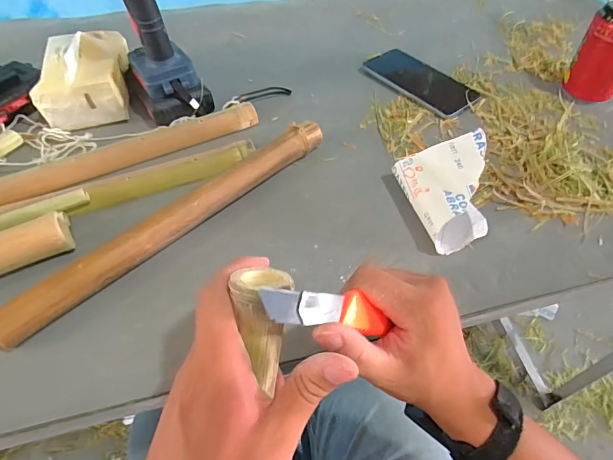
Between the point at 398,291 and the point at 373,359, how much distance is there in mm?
45

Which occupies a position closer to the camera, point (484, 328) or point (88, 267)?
point (88, 267)

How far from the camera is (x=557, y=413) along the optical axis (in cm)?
103.5

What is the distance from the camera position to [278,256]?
0.378 m

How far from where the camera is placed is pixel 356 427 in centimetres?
53.1

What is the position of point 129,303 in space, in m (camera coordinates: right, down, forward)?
(-0.150, 0.063, 0.355)

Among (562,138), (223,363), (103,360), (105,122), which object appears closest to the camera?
(223,363)

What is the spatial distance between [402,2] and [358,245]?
0.522 meters

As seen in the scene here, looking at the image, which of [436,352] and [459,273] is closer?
[436,352]

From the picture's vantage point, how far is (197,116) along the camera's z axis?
0.498 m

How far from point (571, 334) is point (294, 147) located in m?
1.188

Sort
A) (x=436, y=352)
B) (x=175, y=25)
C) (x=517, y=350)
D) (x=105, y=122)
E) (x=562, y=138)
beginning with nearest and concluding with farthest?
(x=436, y=352) < (x=562, y=138) < (x=105, y=122) < (x=175, y=25) < (x=517, y=350)

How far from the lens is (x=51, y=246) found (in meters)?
0.374

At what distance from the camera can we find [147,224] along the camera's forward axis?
369 millimetres

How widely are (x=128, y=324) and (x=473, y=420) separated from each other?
10.99 inches

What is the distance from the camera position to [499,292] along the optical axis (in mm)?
333

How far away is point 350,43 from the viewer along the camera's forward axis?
2.033 feet

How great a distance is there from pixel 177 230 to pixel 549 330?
122.5 cm

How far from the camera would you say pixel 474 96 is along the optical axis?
0.505 meters

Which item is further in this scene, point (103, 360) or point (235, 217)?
point (235, 217)

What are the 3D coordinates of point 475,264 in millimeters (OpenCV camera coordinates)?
(157, 32, 356)

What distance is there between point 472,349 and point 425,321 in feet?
3.591

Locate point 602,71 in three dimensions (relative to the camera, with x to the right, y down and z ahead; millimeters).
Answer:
(368, -197, 464)
